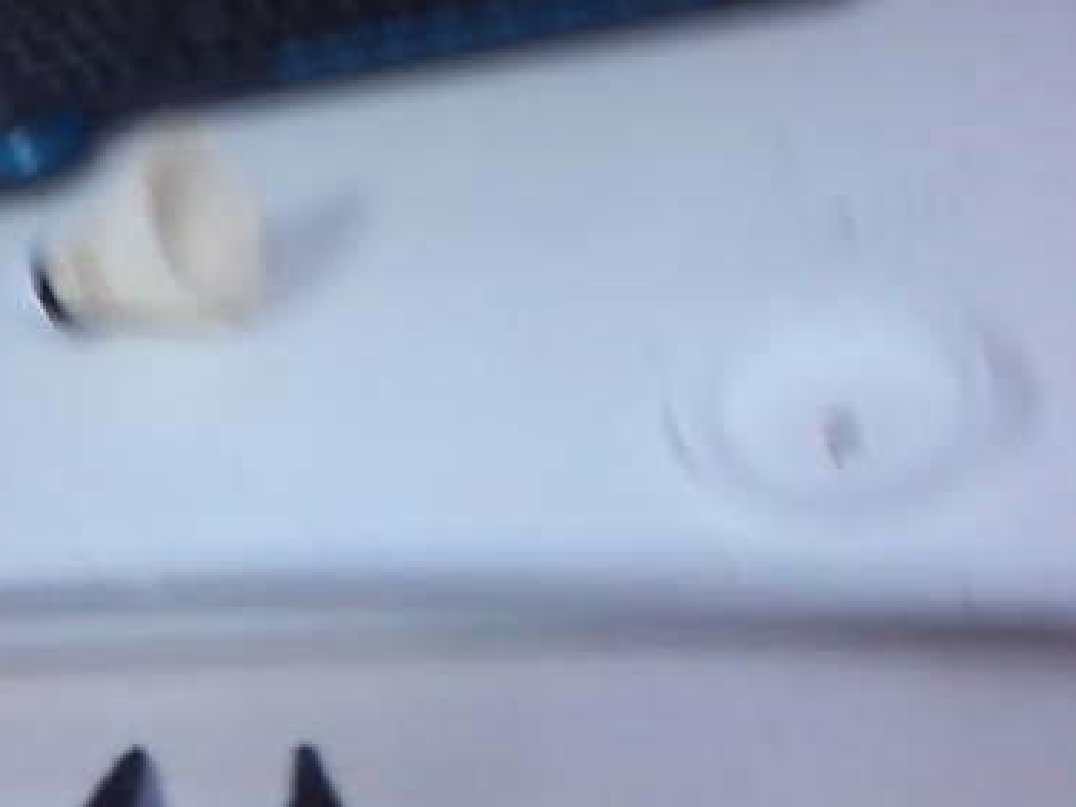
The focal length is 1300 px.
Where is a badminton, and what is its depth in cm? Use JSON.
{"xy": [155, 244], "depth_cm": 40.2}
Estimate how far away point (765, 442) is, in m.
0.297
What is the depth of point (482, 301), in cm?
38.5
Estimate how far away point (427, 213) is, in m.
0.436
